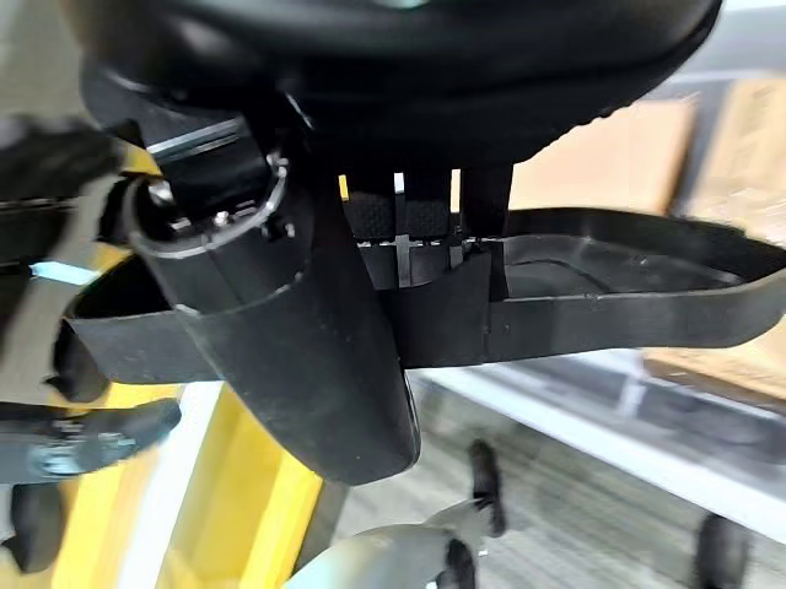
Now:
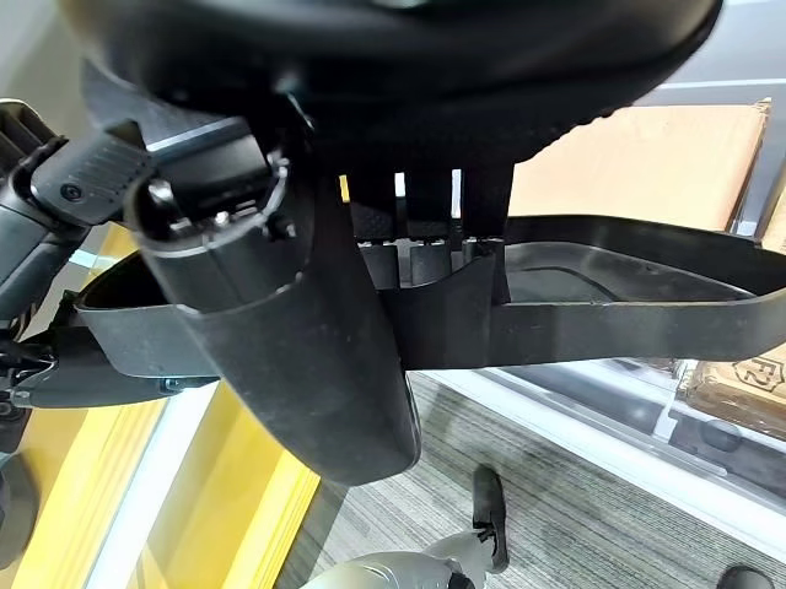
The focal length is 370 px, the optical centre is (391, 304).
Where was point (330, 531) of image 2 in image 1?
[342, 513]
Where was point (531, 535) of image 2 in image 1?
[524, 500]
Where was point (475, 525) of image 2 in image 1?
[475, 495]
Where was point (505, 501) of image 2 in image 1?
[499, 471]
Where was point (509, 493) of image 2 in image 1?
[502, 464]
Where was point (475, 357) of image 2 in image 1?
on the gripper
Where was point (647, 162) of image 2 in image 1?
[593, 154]
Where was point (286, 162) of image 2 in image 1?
on the gripper
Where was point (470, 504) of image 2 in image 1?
[468, 477]
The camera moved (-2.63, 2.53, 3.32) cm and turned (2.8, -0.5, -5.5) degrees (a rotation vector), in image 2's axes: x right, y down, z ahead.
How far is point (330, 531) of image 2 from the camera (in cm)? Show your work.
Match in image 1: (342, 513)
Lens distortion: small
Corrected for the turn = (342, 513) rotated by (-2.8, 0.5, 5.5) degrees = (323, 531)
Parallax in x = 323 − 330 = -7 px, too small to triangulate
Depth ≈ 96.6 cm
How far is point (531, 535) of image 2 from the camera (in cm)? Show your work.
Match in image 1: (524, 500)
Lens distortion: small
Corrected for the turn = (524, 500) rotated by (-2.8, 0.5, 5.5) degrees = (511, 537)
Parallax in x = 511 − 531 = -20 px
Pixels from centre = 511 − 391 = 120 px
Depth = (focal length × move right − pixels from centre × move ahead) / parallax = (370 × (-2.63) − 120 × 3.32) / (-20) = (-973.1 − 398.4) / (-20) = -1371.5 / (-20) = 68.6 cm
